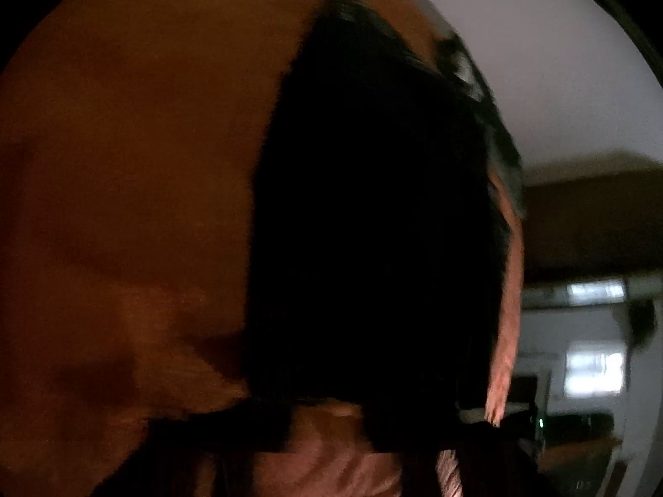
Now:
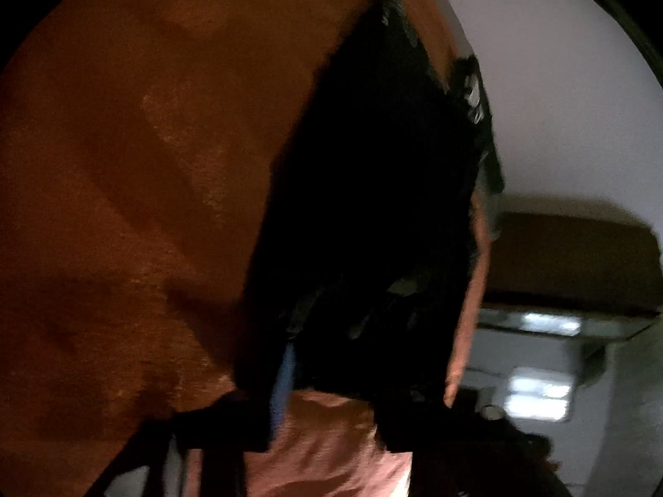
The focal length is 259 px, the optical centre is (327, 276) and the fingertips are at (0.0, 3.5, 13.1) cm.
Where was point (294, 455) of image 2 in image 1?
[330, 474]
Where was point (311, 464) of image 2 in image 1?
[350, 482]
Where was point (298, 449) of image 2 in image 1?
[333, 467]
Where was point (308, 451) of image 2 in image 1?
[344, 469]
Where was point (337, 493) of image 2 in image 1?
out of view
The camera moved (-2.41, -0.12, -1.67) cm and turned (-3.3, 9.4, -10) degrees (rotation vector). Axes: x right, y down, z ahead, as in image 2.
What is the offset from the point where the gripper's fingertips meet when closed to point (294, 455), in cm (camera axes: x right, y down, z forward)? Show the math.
In image 1: (330, 474)
Lens distortion: too large to triangulate
Estimated depth ~ 14.4 cm
Right of the camera ~ -2.2 cm
Down from the camera ~ 12.2 cm
Offset = (right, down, depth) - fingertips = (-2.2, 12.2, 14.4) - (0.0, 3.5, 13.1) = (-2.2, 8.7, 1.3) cm
Between the fingers? no
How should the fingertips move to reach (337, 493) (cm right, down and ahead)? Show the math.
In image 1: out of view, so can't triangulate
Estimated depth ~ 19.1 cm
Right of the camera ~ 1.0 cm
Down from the camera ~ 21.8 cm
Offset = (right, down, depth) - fingertips = (1.0, 21.8, 19.1) - (0.0, 3.5, 13.1) = (1.0, 18.3, 6.0) cm
Between the fingers? no
